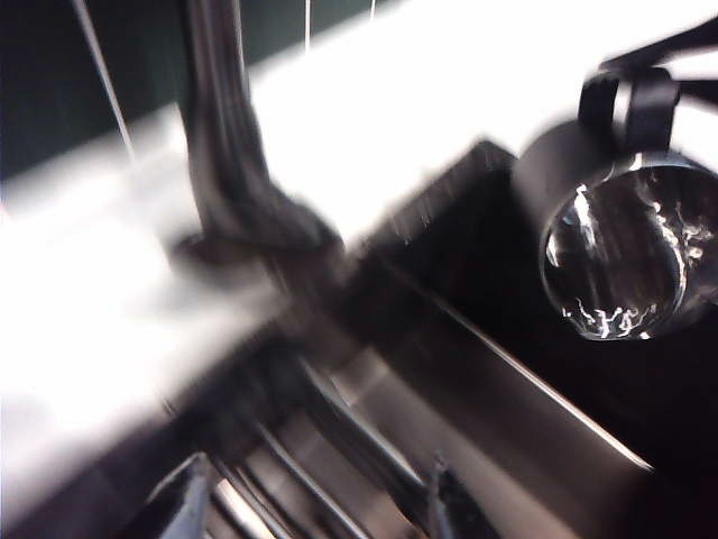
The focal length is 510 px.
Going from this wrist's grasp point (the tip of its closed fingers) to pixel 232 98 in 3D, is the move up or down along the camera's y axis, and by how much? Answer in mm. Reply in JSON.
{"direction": "up", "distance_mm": 115}

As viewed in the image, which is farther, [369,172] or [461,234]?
[461,234]

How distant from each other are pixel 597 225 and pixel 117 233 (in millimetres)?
282

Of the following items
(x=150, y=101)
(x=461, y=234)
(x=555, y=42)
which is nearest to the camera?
(x=150, y=101)

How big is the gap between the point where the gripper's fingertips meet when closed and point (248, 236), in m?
0.176

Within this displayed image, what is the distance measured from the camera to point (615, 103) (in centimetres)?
22.3

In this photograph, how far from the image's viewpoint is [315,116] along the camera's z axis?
0.422 m

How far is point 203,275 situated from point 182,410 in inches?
3.51

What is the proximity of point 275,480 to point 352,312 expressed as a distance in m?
0.132

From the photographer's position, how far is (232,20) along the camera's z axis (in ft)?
0.663

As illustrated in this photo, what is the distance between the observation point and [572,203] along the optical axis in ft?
0.751

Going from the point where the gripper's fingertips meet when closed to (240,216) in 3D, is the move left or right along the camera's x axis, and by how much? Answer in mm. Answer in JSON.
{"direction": "left", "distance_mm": 55}

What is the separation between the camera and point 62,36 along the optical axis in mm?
241

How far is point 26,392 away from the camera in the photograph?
0.877 ft

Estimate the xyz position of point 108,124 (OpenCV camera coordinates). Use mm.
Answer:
(-148, -84, 292)

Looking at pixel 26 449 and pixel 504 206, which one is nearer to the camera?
pixel 26 449

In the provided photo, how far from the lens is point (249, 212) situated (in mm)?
252

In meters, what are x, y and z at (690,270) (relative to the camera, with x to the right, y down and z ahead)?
(0.140, 0.000, 0.222)

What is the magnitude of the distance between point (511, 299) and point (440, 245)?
0.311ft

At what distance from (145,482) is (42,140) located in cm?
18.2

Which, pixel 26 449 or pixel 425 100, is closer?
pixel 26 449

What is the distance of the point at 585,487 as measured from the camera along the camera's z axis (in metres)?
0.483

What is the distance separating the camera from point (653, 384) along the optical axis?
0.444m

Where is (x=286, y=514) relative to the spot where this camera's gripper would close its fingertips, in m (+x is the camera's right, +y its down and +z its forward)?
(-0.042, 0.114, 0.223)

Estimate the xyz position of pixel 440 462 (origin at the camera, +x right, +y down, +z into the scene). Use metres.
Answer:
(0.067, 0.179, 0.478)

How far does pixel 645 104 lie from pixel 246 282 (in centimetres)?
23.4

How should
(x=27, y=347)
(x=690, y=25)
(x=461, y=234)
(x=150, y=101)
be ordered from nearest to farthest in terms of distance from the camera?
(x=690, y=25)
(x=27, y=347)
(x=150, y=101)
(x=461, y=234)
